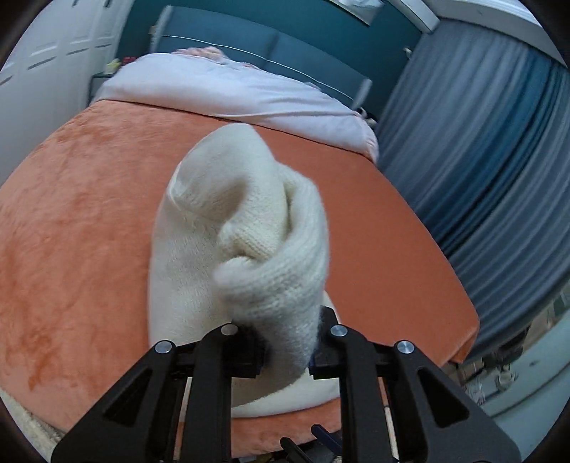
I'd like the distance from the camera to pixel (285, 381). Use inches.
I'd estimate 3.1in.
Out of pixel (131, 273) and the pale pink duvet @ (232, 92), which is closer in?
Should be pixel (131, 273).
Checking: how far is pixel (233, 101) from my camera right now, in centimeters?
I'd estimate 83.8cm.
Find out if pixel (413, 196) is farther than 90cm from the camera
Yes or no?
yes
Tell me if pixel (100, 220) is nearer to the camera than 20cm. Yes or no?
no
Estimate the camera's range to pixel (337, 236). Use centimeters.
59.7cm, roughly.
